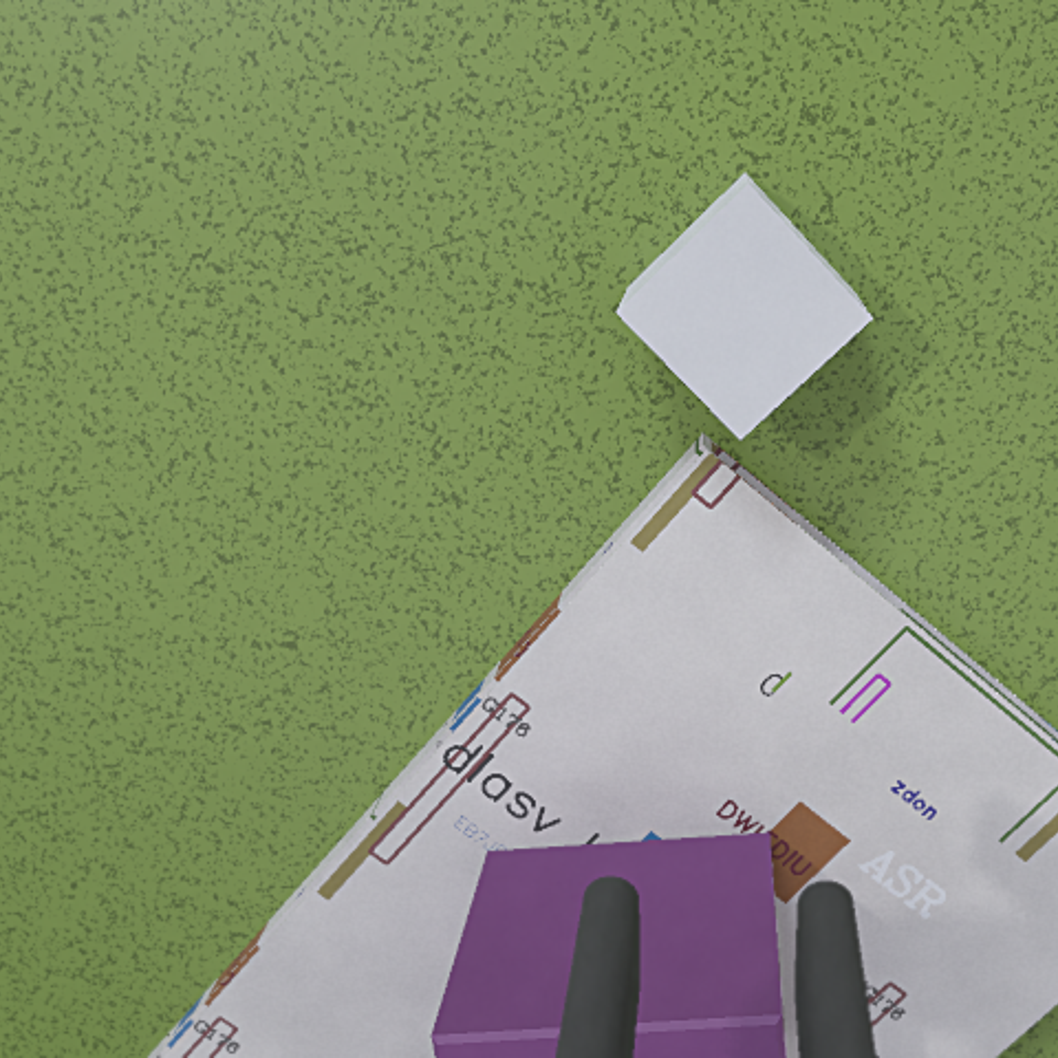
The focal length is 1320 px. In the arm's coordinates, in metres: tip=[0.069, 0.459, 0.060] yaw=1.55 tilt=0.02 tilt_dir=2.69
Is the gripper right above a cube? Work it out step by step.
Cube: pixel (682, 948)
Going straight down, the gripper lands at: (718, 577)
Gap right in the picture ≈ -0.006 m
Gap up in the picture ≈ -0.057 m
Picture right, in the arm's axes = (cos(yaw), sin(yaw)) = (cos(1.55), sin(1.55)) = (0.021, 1.000)
Picture up, in the arm's axes = (-sin(yaw), cos(yaw)) = (-1.000, 0.021)
Move = gap right * picture right + gap up * picture up = -0.006 * (0.021, 1.000) + (-0.057) * (-1.000, 0.021) = (0.057, -0.007) m
Goal = tip + move = (0.069, 0.459) + (0.057, -0.007) = (0.126, 0.452) m
Length of the move = sqrt(0.057^2 + (-0.007)^2) = 0.057 m
Lined up (within 0.02 m)? 0.057 >= 0.02, so no
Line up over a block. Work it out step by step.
Block: pixel (743, 307)
Going straight down, the gripper lands at: (718, 577)
Gap right in the picture ≈ 0.004 m
Gap up in the picture ≈ 0.054 m
Picture right, in the arm's axes = (cos(yaw), sin(yaw)) = (cos(1.55), sin(1.55)) = (0.021, 1.000)
Picture up, in the arm's axes = (-sin(yaw), cos(yaw)) = (-1.000, 0.021)
Move = gap right * picture right + gap up * picture up = 0.004 * (0.021, 1.000) + 0.054 * (-1.000, 0.021) = (-0.054, 0.005) m
Goal = tip + move = (0.069, 0.459) + (-0.054, 0.005) = (0.015, 0.464) m
Length of the move = sqrt((-0.054)^2 + 0.005^2) = 0.054 m
Lined up to begin with (within 0.02 m)? 0.054 >= 0.02, so no
